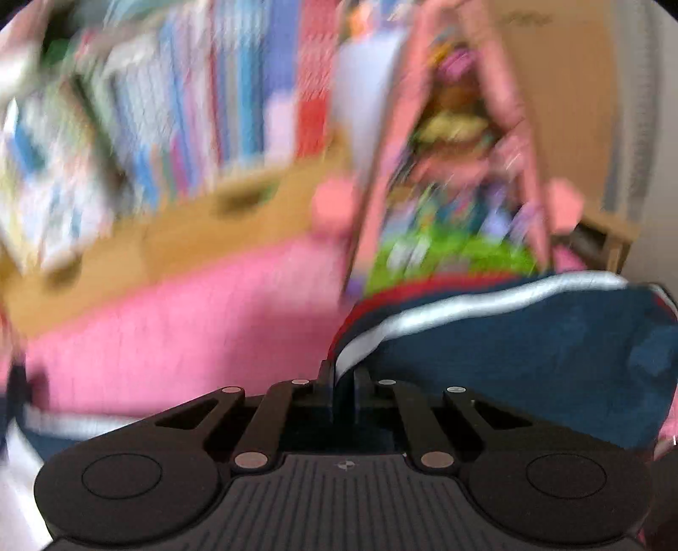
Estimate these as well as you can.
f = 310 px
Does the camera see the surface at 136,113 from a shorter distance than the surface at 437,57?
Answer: no
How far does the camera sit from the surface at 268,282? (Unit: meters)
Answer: 0.258
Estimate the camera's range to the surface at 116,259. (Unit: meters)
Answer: 0.274
